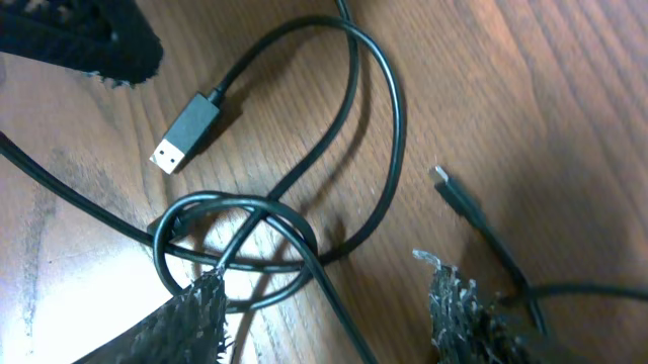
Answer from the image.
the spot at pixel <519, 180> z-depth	15cm
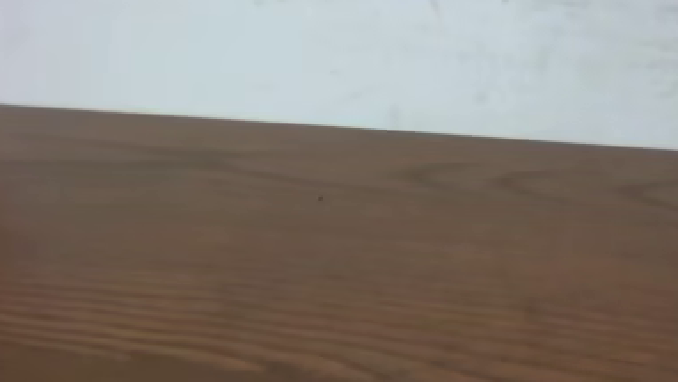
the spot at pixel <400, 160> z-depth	56cm
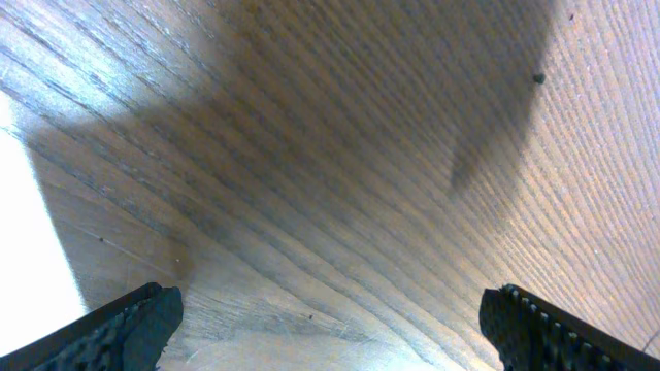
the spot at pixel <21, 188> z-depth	8cm
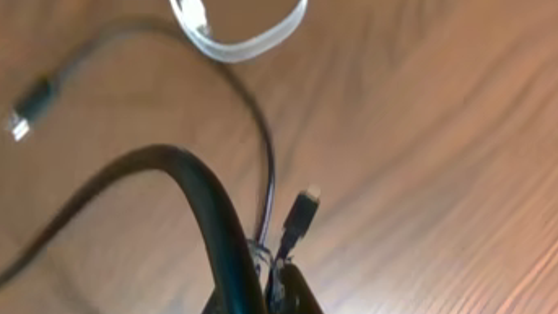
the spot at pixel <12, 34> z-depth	33cm
